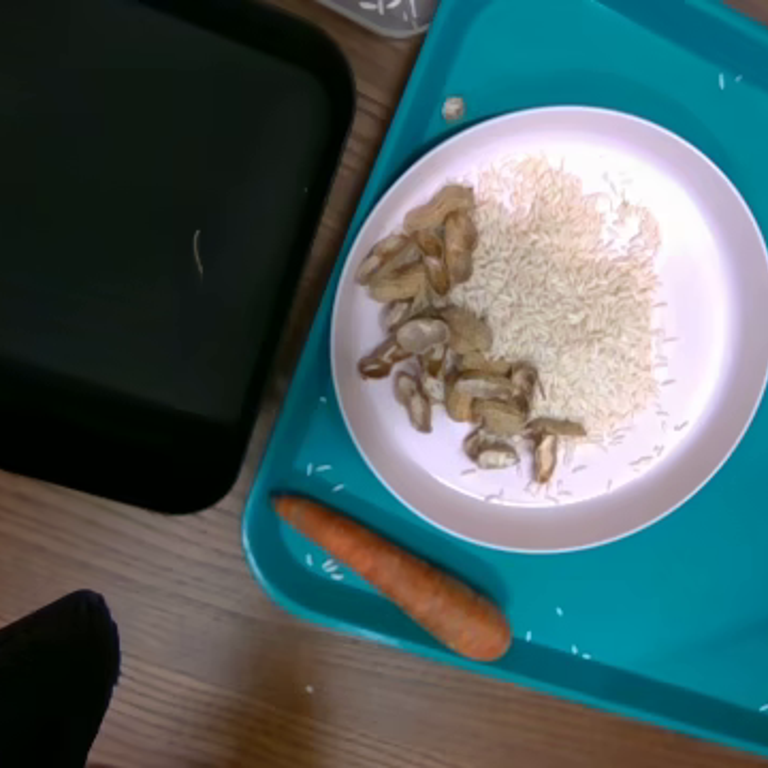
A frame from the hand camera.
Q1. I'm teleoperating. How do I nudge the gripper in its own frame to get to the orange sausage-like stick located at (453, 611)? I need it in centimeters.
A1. right by 0.3 centimetres, down by 15.4 centimetres, forward by 16.2 centimetres

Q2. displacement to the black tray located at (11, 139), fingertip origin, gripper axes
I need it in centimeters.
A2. left by 16.5 centimetres, up by 4.2 centimetres, forward by 20.3 centimetres

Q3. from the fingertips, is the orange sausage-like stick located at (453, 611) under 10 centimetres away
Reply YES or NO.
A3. NO

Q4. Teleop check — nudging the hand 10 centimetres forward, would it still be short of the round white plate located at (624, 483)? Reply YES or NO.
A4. YES

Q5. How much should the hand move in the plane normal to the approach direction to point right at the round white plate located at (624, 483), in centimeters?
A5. right by 8.2 centimetres, down by 11.0 centimetres

